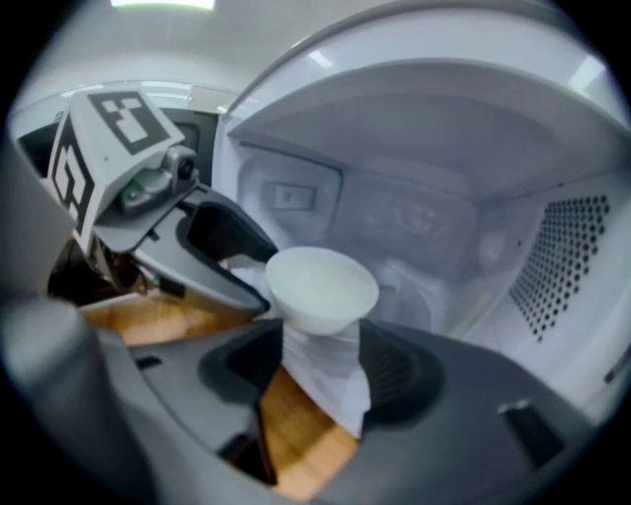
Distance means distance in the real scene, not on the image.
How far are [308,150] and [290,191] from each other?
90mm

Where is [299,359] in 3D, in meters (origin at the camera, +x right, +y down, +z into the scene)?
(-0.017, 0.092, 0.106)

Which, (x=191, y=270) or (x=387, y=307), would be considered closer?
(x=191, y=270)

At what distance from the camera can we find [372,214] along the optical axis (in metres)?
0.311

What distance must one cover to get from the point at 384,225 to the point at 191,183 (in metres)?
0.319

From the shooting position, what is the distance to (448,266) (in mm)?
215

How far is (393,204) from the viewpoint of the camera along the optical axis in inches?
10.75

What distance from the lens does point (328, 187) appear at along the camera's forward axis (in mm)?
318

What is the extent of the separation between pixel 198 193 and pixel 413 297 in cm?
30.4

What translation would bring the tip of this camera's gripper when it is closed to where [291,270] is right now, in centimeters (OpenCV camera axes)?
(-1.6, -3.5, 1.2)

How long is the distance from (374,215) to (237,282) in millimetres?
295

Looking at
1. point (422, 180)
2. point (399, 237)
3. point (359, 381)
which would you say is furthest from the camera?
point (399, 237)

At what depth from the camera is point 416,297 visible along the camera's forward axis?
0.205 m

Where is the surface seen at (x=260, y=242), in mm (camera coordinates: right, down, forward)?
(-60, -7, 146)

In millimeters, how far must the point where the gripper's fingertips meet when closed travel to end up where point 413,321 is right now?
144

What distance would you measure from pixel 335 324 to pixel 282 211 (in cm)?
24.3

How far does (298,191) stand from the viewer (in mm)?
287

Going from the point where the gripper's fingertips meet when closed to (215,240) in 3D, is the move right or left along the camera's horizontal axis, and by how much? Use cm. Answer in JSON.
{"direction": "left", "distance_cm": 10.2}

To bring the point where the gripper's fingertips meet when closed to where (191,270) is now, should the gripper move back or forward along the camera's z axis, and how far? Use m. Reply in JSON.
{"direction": "back", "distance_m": 0.036}

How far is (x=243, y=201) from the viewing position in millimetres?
203

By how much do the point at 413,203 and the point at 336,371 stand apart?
0.285 meters

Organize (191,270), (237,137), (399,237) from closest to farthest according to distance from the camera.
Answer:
(191,270)
(237,137)
(399,237)

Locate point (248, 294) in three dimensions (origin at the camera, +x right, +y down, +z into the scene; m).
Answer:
(-0.048, 0.031, 0.093)

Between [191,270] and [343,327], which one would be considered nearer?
[191,270]

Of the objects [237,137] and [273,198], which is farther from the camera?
[273,198]

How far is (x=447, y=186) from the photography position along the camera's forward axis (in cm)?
18.5

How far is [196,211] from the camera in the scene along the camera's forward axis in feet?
0.332
